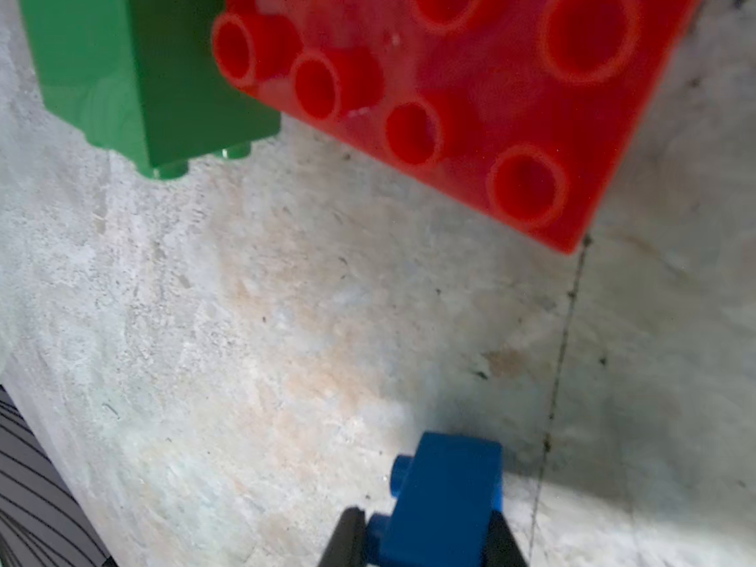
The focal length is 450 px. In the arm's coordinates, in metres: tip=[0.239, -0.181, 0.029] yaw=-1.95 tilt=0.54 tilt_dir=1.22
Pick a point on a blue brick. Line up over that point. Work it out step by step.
Blue brick: pixel (442, 505)
Spot straight below the gripper: (417, 522)
Offset right in the picture ≈ 0.006 m
Offset up in the picture ≈ 0.010 m
Picture right, in the arm's axes = (cos(yaw), sin(yaw)) = (cos(-1.95), sin(-1.95)) = (-0.370, -0.929)
Picture up, in the arm's axes = (-sin(yaw), cos(yaw)) = (0.929, -0.370)
Move = offset right · picture right + offset up · picture up = 0.006 · (-0.370, -0.929) + 0.010 · (0.929, -0.370) = (0.007, -0.009) m
Target = tip + move = (0.239, -0.181) + (0.007, -0.009) = (0.246, -0.190) m
Distance to move = √(0.007² + (-0.009)²) = 0.011 m
Lined up before moving (within 0.02 m)? 0.011 < 0.02, so yes
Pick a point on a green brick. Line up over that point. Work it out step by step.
Green brick: pixel (122, 16)
Spot straight below the gripper: (417, 522)
Offset right in the picture ≈ -0.042 m
Offset up in the picture ≈ 0.090 m
Picture right, in the arm's axes = (cos(yaw), sin(yaw)) = (cos(-1.95), sin(-1.95)) = (-0.370, -0.929)
Picture up, in the arm's axes = (-sin(yaw), cos(yaw)) = (0.929, -0.370)
Move = offset right · picture right + offset up · picture up = -0.042 · (-0.370, -0.929) + 0.090 · (0.929, -0.370) = (0.099, 0.006) m
Target = tip + move = (0.239, -0.181) + (0.099, 0.006) = (0.338, -0.175) m
Distance to move = √(0.099² + 0.006²) = 0.099 m
Lined up before moving (within 0.02 m)? 0.099 ≥ 0.02, so no
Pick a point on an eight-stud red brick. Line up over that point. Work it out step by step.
Eight-stud red brick: pixel (449, 51)
Spot straight below the gripper: (417, 522)
Offset right in the picture ≈ 0.005 m
Offset up in the picture ≈ 0.086 m
Picture right, in the arm's axes = (cos(yaw), sin(yaw)) = (cos(-1.95), sin(-1.95)) = (-0.370, -0.929)
Picture up, in the arm's axes = (-sin(yaw), cos(yaw)) = (0.929, -0.370)
Move = offset right · picture right + offset up · picture up = 0.005 · (-0.370, -0.929) + 0.086 · (0.929, -0.370) = (0.078, -0.036) m
Target = tip + move = (0.239, -0.181) + (0.078, -0.036) = (0.317, -0.217) m
Distance to move = √(0.078² + (-0.036)²) = 0.086 m
Lined up before moving (within 0.02 m)? 0.086 ≥ 0.02, so no
